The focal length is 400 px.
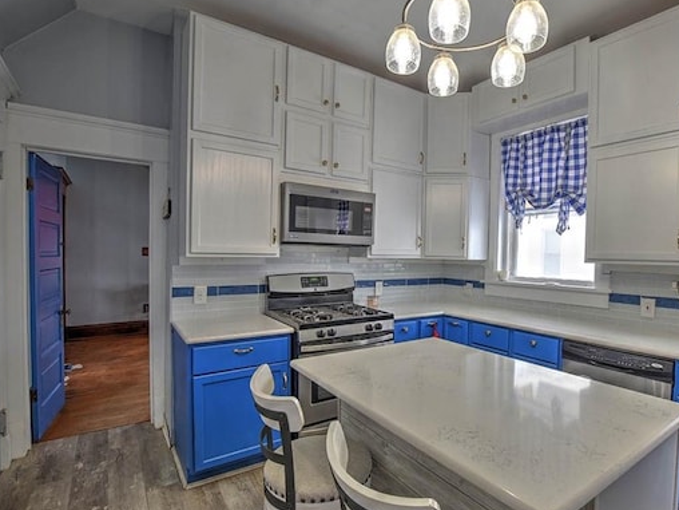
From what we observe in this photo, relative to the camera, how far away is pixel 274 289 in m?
3.09

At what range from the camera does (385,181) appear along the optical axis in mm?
3313

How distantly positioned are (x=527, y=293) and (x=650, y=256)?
1089 millimetres

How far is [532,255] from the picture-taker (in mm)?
3310

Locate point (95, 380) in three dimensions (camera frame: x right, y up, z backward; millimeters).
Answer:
(-2439, -1272, -4262)

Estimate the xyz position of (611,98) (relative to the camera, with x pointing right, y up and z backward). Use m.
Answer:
(1.70, 0.97, -2.40)

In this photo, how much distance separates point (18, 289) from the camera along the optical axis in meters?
2.73

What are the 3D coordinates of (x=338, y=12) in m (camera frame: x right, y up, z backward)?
(0.01, 1.59, -2.71)

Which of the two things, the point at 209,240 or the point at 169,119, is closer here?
the point at 209,240

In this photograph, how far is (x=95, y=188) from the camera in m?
6.38

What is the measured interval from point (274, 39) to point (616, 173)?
8.07ft

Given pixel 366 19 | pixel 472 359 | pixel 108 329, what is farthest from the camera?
pixel 108 329

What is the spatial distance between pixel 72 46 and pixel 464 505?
11.2 feet

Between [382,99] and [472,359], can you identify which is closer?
[472,359]

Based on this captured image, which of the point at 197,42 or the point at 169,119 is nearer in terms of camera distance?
the point at 197,42

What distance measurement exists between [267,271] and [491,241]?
1.95 metres

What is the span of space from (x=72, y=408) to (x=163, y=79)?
276 cm

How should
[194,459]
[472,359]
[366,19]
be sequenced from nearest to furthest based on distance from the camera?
[472,359], [194,459], [366,19]

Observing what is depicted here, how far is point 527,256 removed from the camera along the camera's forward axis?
336cm

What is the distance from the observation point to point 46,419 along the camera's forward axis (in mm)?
3085

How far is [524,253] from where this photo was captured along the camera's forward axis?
11.1 ft

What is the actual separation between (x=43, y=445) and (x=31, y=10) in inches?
107

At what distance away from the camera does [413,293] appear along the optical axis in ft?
12.8
